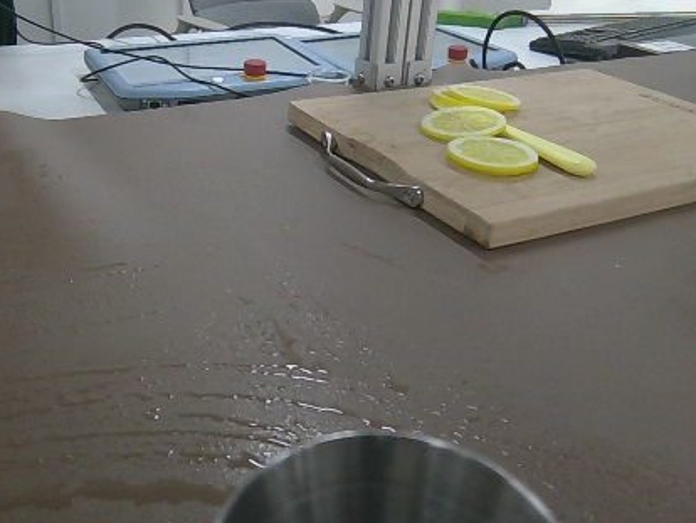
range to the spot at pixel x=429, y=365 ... 34 cm
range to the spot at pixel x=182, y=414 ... 30 cm
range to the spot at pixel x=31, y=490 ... 26 cm
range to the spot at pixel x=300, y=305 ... 38 cm
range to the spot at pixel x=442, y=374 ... 34 cm
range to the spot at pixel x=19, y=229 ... 42 cm
